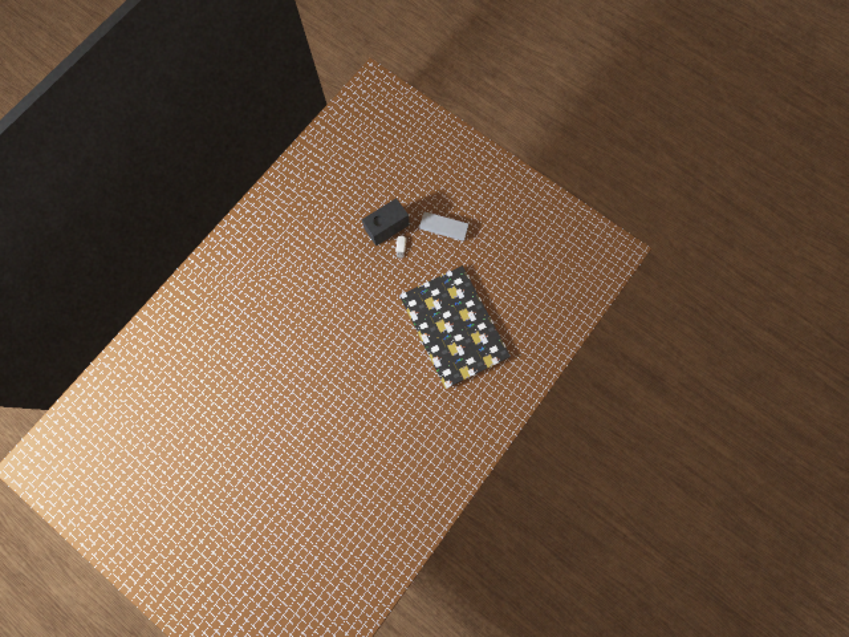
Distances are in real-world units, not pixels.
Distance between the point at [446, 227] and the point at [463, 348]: 248 millimetres
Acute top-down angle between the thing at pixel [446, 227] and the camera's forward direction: 71 degrees
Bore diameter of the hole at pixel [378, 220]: 22 millimetres
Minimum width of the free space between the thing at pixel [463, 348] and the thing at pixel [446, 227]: 56 millimetres
